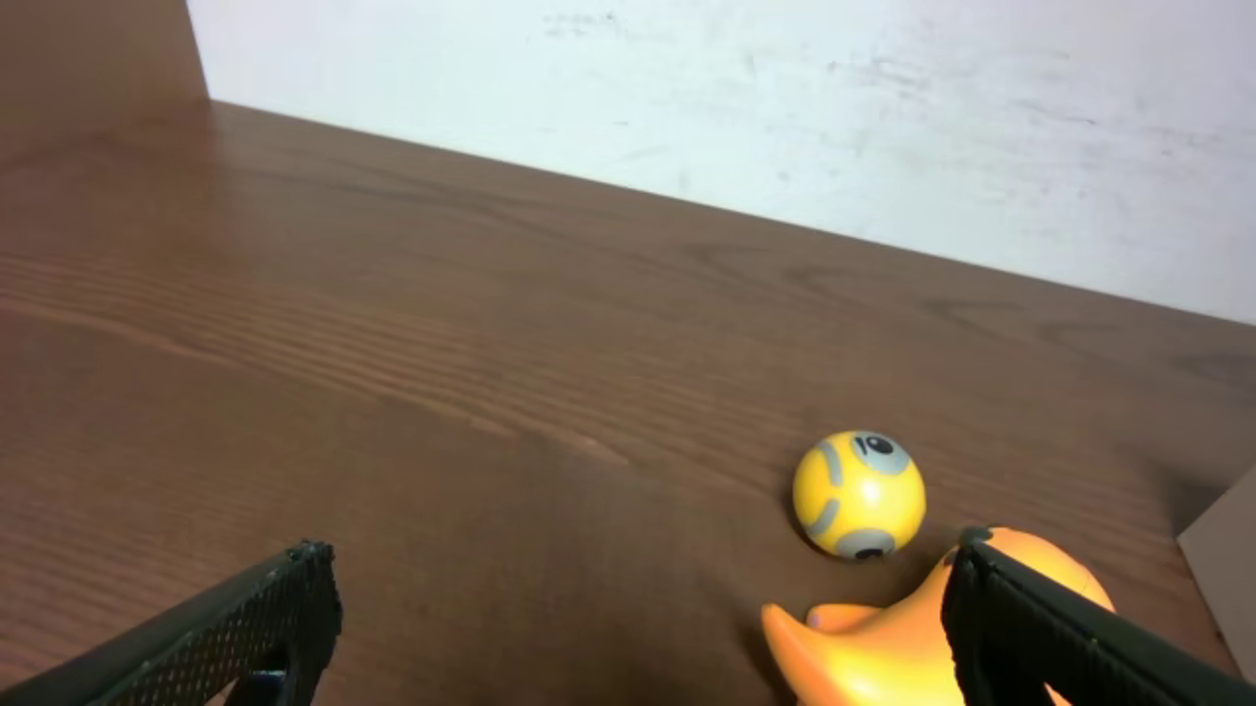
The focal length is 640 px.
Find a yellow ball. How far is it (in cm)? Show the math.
Pixel: (856, 479)
Edge pixels: (793, 495), (923, 495)
Size in the image = 923 - 793 = 130 px
Actual size ~ 5.6 cm
Depth = focal length * actual size / size in the image = 640 * 5.6 / 130 = 27.6 cm
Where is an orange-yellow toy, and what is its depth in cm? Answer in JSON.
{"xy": [870, 655], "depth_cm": 20.2}
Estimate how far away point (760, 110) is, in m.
0.563
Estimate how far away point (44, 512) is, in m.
0.264
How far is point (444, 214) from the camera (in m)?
0.530
